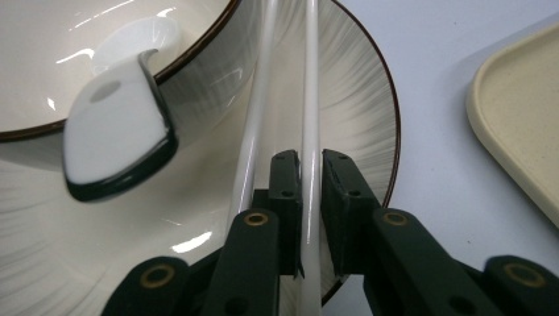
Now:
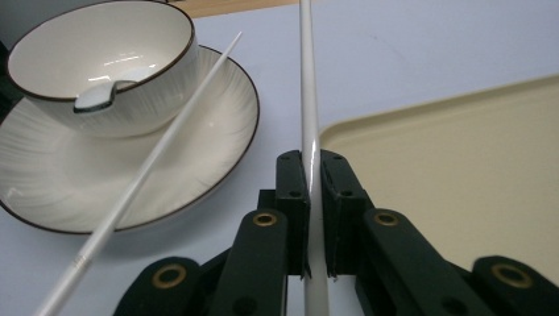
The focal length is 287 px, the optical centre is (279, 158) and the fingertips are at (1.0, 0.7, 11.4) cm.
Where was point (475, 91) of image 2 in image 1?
out of view
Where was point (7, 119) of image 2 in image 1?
out of view
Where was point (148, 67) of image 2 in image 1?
[156, 17]
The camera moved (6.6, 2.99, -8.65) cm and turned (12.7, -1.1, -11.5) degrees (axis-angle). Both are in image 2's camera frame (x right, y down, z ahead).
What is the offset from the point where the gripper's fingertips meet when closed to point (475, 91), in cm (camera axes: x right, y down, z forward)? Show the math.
Match in image 1: out of view, so can't triangulate
Depth by eye ≈ 24.5 cm
Right of the camera ≈ 16.9 cm
Down from the camera ≈ -5.8 cm
Offset = (right, down, depth) - fingertips = (16.9, -5.8, 24.5) - (1.0, 0.7, 11.4) = (15.9, -6.5, 13.1) cm
Between the fingers? no
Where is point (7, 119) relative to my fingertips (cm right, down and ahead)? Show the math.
Match in image 1: out of view, so can't triangulate
Depth by eye ≈ 20.4 cm
Right of the camera ≈ -19.6 cm
Down from the camera ≈ -2.8 cm
Offset = (right, down, depth) - fingertips = (-19.6, -2.8, 20.4) - (1.0, 0.7, 11.4) = (-20.6, -3.5, 9.0) cm
Between the fingers? no
